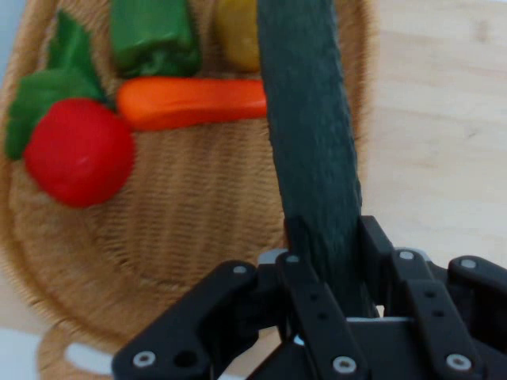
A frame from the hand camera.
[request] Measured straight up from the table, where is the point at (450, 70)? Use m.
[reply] 0.000
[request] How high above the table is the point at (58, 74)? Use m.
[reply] 0.061
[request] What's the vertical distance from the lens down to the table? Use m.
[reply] 0.381
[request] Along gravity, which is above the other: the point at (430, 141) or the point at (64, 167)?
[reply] point at (64, 167)
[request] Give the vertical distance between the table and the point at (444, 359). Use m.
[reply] 0.278
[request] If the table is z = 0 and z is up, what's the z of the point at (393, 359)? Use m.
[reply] 0.269
